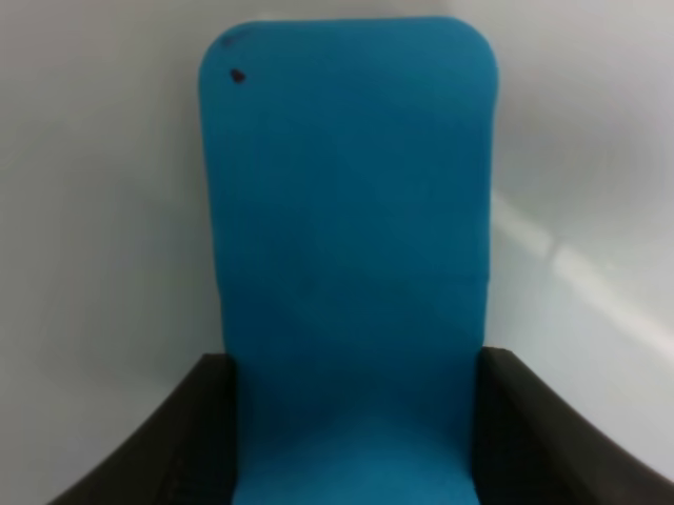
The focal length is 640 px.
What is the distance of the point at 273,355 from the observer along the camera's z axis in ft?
0.378

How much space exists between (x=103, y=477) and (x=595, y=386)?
107 millimetres

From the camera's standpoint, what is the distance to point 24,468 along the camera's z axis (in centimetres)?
14.1

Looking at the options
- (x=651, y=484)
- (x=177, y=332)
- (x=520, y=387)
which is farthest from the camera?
(x=177, y=332)

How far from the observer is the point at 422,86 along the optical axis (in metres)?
0.107

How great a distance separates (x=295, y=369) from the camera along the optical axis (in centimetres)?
11.6

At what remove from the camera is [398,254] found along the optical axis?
113mm

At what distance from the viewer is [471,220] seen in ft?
0.370

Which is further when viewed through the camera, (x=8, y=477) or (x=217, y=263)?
(x=8, y=477)

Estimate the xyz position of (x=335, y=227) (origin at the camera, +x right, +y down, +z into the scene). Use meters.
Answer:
(-0.001, -0.004, 0.111)

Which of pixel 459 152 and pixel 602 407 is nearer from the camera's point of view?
pixel 459 152

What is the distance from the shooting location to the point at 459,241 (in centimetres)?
11.3

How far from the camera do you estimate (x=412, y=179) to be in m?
0.110

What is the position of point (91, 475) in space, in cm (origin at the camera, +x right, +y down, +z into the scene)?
(-3.1, 2.7, 8.0)

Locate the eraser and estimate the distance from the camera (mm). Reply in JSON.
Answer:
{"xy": [348, 251], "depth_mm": 112}

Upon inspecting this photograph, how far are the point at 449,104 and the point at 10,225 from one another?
92 millimetres
